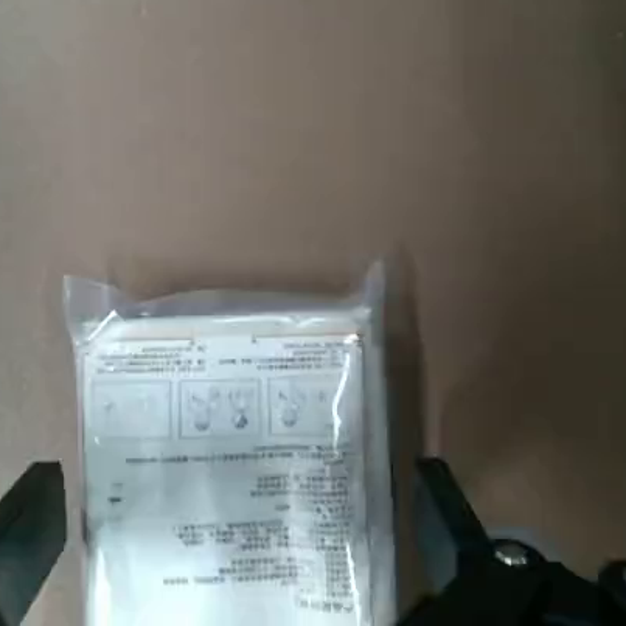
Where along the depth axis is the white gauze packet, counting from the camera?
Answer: 5 inches.
